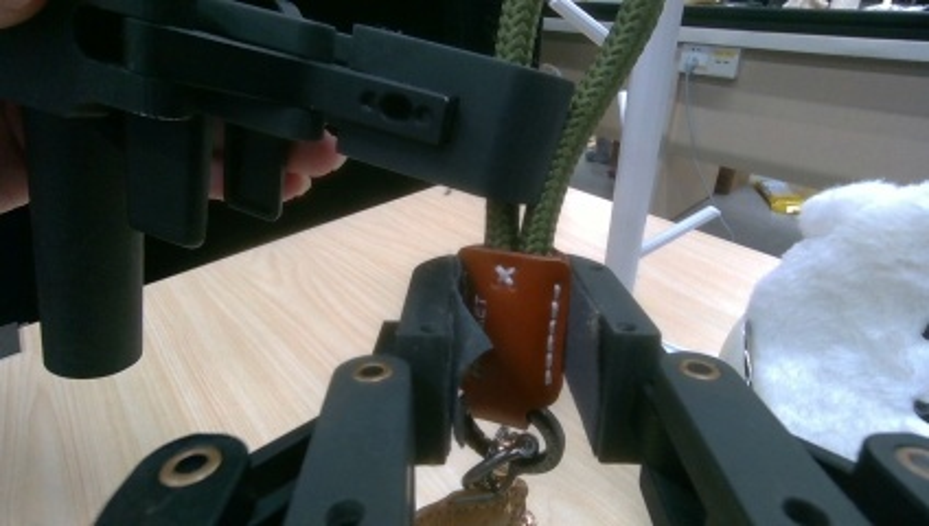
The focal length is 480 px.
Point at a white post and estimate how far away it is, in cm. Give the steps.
Position in the image: (654, 82)
Opposite edges: (623, 138), (659, 145)
Span in the image = √((659 - 623)² + (145 - 138)²) = 37 px
Real span ≈ 1.9 cm
Depth = focal length · real span / span in the image = 480 · 1.9 / 37 = 24.6 cm
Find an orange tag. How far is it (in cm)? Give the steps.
Position in the image: (518, 288)
Opposite edges: (513, 253), (513, 426)
Span in the image = 426 - 253 = 173 px
Real span ≈ 3.3 cm
Depth = focal length · real span / span in the image = 480 · 3.3 / 173 = 9.2 cm
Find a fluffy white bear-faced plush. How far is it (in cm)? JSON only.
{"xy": [838, 314], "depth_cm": 18.5}
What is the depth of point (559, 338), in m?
0.088
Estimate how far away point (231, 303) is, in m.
0.383
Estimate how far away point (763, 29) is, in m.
1.231
